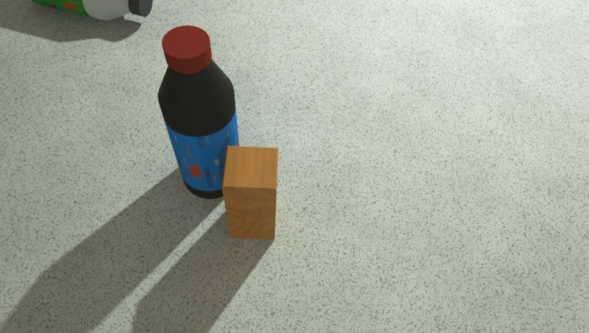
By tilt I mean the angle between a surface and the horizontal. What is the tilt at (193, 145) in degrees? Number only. 90
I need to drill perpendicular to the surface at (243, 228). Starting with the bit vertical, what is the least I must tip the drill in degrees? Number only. 90
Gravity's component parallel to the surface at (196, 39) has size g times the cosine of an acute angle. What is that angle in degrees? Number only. 90
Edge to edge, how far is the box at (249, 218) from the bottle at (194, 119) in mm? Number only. 10
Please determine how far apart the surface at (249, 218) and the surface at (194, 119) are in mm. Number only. 91
